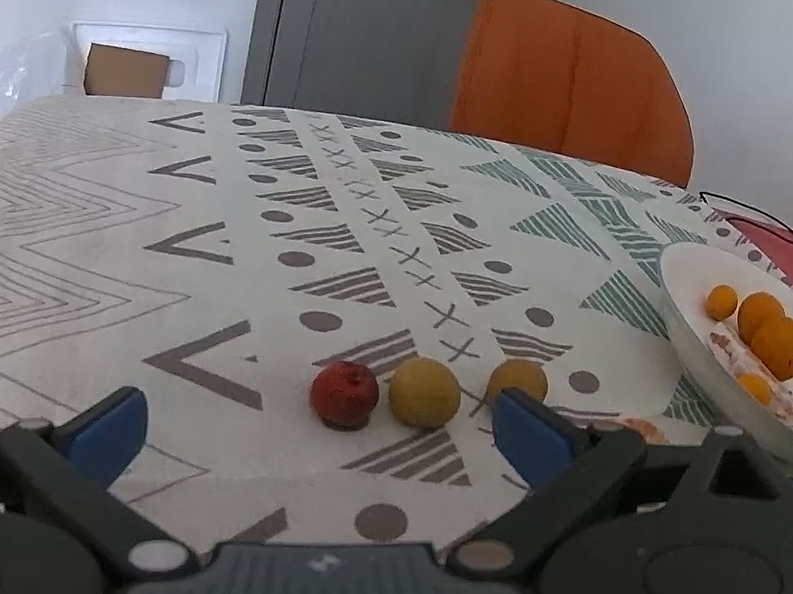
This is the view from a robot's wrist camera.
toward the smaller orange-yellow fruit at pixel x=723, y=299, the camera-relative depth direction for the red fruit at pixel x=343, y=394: farther
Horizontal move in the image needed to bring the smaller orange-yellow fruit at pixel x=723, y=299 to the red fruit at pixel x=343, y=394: left.
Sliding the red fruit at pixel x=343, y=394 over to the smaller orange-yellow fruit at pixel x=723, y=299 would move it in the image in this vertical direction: up.
